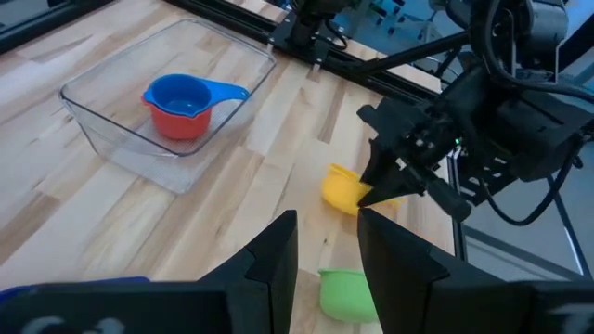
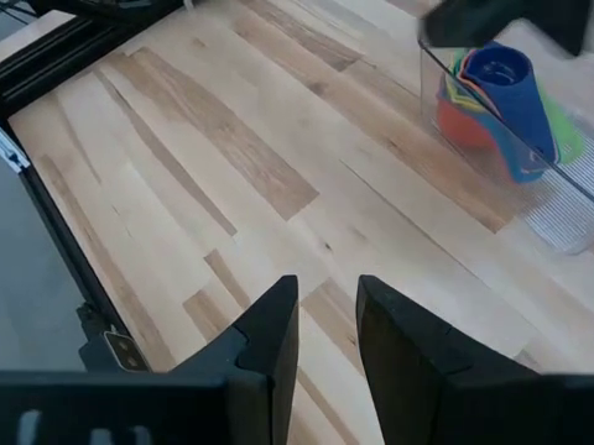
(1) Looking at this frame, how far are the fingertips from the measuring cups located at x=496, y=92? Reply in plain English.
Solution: The gap is 30.9 centimetres.
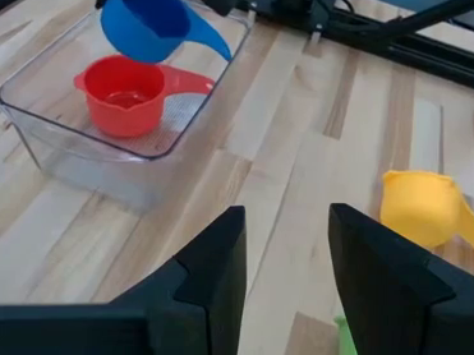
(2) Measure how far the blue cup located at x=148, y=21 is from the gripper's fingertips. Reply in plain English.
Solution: Close to 29.6 centimetres.
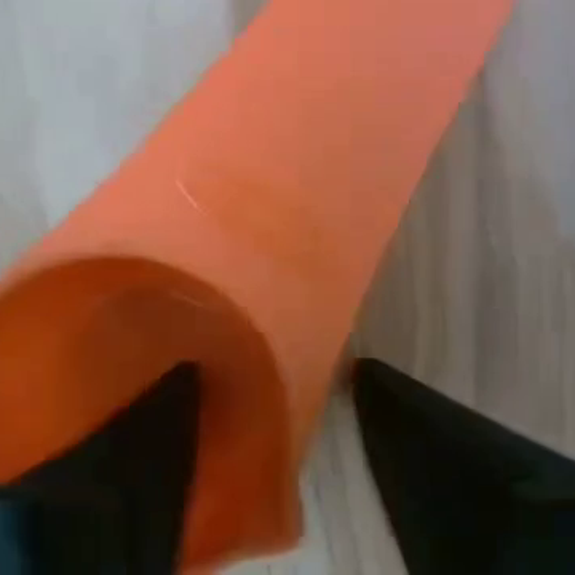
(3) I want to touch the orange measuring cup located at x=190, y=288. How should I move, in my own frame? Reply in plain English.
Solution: The fingertips need to go 1.7 centimetres left, 2.2 centimetres up and 0.3 centimetres back.
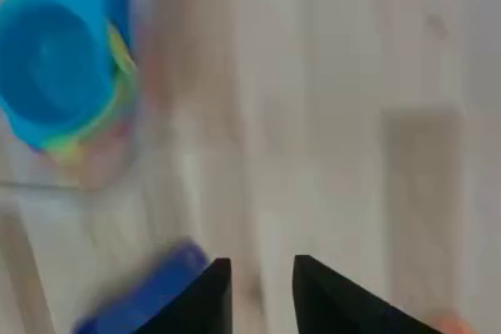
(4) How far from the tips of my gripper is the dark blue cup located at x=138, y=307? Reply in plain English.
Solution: Approximately 20.8 centimetres.
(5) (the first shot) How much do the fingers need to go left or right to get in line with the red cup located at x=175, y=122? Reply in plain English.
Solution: 17.9 centimetres left, approximately.
